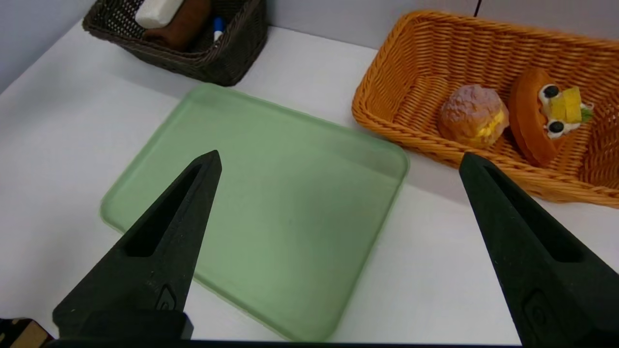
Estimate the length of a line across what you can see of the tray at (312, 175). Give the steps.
Real span ≈ 27.3 cm
Edges: (208, 288), (290, 110)
Apparent span = √((290 − 208)² + (288 − 110)²) = 196 px
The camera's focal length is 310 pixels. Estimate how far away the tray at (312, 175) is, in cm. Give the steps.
Depth = focal length × real span ÷ apparent span = 310 × 27.3 ÷ 196 = 43.2 cm
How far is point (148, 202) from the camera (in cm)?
45.2
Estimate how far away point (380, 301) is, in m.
0.343
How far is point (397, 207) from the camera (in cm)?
38.9
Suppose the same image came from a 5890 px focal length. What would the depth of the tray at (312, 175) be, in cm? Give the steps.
Depth = focal length × real span ÷ apparent span = 5890 × 27.3 ÷ 196 = 820.4 cm
